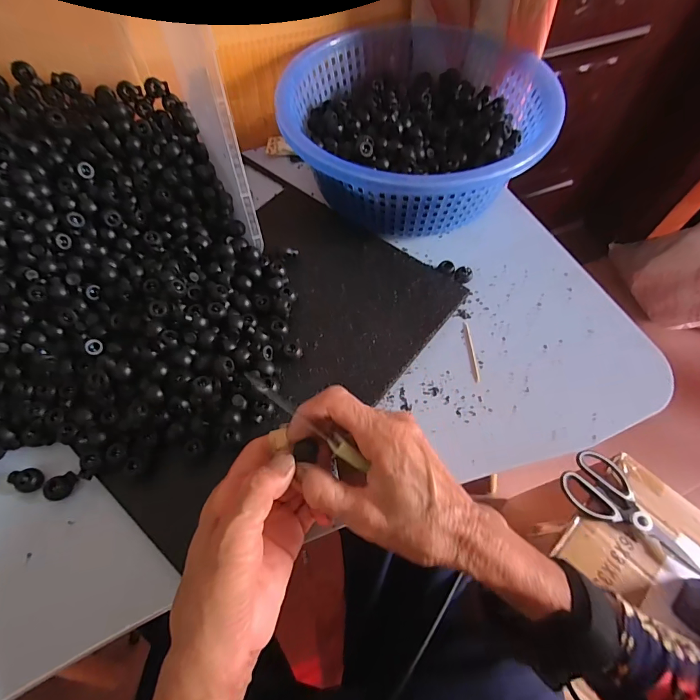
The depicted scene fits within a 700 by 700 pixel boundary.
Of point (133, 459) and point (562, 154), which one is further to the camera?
point (562, 154)

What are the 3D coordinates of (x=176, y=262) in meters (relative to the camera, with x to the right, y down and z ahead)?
(-0.171, -0.087, 0.388)

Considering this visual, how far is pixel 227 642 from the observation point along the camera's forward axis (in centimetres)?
20.6

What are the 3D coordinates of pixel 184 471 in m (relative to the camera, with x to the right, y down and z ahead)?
(-0.127, 0.093, 0.300)

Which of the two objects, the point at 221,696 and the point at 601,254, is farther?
the point at 601,254

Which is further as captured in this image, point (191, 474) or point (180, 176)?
point (180, 176)

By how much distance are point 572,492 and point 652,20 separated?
3.378 feet

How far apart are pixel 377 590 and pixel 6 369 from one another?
40.4cm

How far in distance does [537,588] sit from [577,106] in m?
1.21

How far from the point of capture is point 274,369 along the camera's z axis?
0.34m

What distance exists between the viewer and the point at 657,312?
1.23 meters

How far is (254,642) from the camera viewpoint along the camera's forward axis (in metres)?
0.22

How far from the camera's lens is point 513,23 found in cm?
41.6

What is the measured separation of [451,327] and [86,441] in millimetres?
324

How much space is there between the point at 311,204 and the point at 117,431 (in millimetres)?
308

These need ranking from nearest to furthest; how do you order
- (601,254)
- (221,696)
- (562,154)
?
(221,696) < (562,154) < (601,254)

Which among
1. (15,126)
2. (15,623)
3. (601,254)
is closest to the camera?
(15,623)

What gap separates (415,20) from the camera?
0.46 m

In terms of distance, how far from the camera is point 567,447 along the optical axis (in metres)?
0.32

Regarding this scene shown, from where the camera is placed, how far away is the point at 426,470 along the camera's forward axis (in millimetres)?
228

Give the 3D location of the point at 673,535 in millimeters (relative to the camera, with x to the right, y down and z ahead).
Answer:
(430, 247, 525)

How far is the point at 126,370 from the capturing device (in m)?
0.33

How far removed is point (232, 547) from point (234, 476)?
51 millimetres
